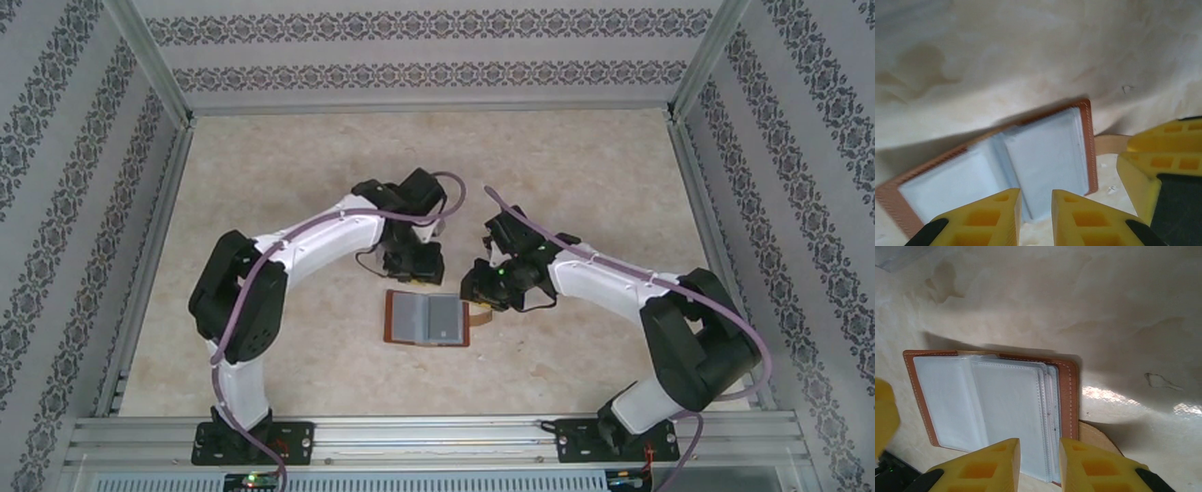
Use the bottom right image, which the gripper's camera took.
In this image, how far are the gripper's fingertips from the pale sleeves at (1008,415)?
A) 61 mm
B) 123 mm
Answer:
A
